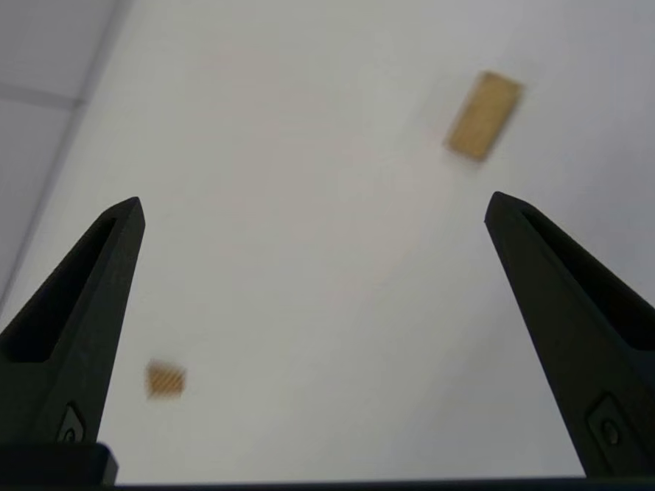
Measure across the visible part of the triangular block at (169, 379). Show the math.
Actual size ~ 4.5 cm
Edges: (145, 379), (186, 379)
Size in the image = 186 - 145 = 41 px
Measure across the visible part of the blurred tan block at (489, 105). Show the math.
Actual size ~ 6.2 cm
Edges: (463, 157), (505, 75)
Size in the image = sqrt((505 - 463)**2 + (157 - 75)**2) = 92 px
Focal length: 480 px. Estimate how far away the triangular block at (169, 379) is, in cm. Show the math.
Depth = focal length * actual size / size in the image = 480 * 4.5 / 41 = 52.7 cm
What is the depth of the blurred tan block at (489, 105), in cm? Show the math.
Depth = focal length * actual size / size in the image = 480 * 6.2 / 92 = 32.3 cm
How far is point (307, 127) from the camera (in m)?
0.426
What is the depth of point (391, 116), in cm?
39.9
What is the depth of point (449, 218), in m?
0.389
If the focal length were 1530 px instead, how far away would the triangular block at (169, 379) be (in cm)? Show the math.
Depth = focal length * actual size / size in the image = 1530 * 4.5 / 41 = 167.9 cm
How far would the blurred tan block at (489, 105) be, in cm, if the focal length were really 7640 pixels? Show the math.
Depth = focal length * actual size / size in the image = 7640 * 6.2 / 92 = 514.9 cm
